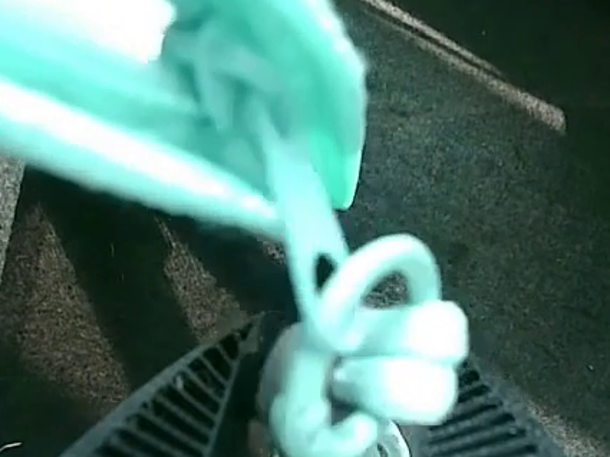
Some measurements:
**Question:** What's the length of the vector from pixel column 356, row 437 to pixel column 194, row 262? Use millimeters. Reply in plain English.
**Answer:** Straight line: 156 mm.

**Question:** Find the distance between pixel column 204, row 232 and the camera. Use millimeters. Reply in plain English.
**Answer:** 250 mm from the camera.

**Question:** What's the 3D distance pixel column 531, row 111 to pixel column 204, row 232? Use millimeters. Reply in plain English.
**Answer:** That's roughly 148 mm.

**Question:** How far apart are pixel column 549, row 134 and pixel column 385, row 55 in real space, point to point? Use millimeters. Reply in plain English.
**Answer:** ~78 mm

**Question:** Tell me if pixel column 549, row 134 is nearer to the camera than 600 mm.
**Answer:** yes

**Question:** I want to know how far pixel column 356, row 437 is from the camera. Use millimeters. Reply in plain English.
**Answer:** 100 mm.

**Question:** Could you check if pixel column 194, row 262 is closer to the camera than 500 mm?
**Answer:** yes

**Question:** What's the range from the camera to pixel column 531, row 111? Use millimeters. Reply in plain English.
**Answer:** 277 mm from the camera.

